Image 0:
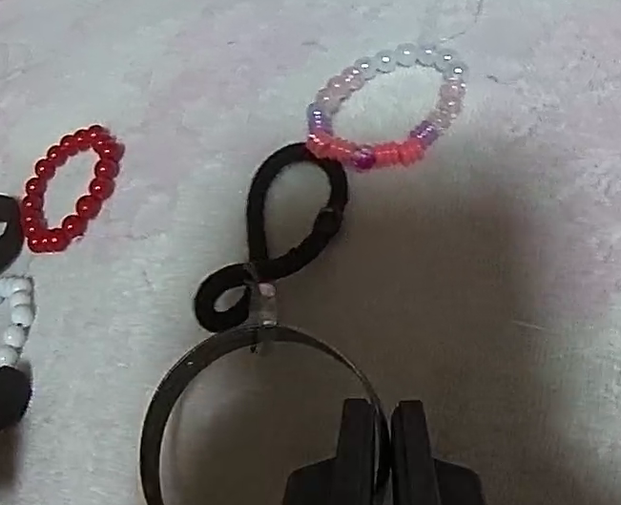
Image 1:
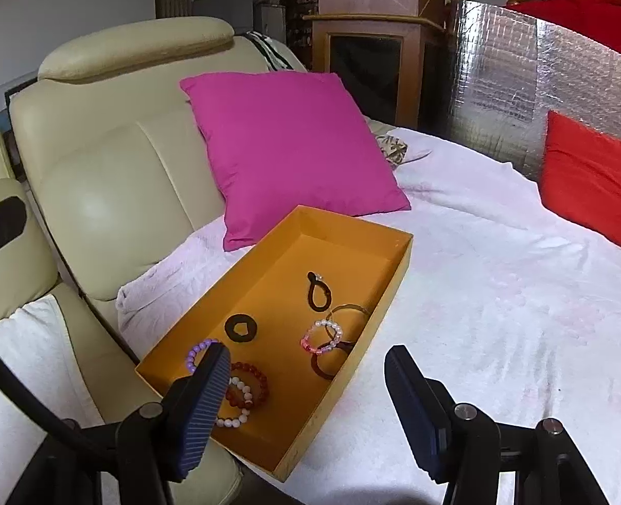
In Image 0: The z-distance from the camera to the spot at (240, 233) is 185 millimeters.
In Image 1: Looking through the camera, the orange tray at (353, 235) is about 510 millimeters away.
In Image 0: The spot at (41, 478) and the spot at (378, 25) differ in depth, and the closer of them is the spot at (41, 478).
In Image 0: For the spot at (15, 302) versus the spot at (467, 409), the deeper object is the spot at (15, 302).
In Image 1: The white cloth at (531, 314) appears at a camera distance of 408 millimeters.
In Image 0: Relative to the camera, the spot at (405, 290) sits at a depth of 153 millimeters.
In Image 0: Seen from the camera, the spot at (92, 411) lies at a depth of 174 millimeters.
